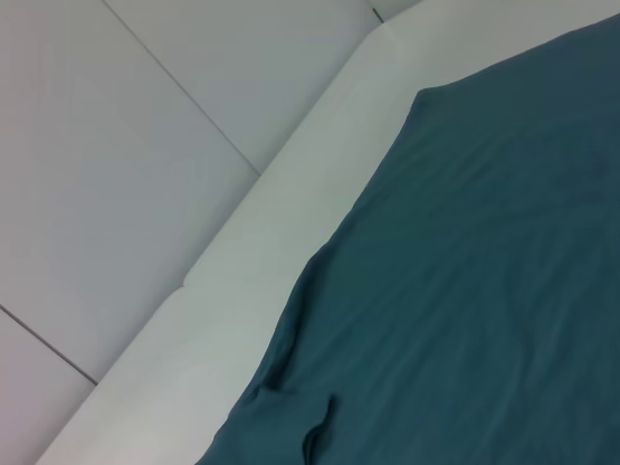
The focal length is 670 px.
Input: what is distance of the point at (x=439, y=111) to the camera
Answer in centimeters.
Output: It's roughly 69.1 cm from the lens.
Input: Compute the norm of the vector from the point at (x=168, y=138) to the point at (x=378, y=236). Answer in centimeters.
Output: Looks like 42.8 cm.
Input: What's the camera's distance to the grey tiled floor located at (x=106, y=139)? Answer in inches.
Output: Close to 33.7 in.
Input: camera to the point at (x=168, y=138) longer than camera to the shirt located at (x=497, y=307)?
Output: Yes
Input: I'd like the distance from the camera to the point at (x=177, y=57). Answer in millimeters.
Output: Roughly 923 mm.
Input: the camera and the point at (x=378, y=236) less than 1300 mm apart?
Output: Yes
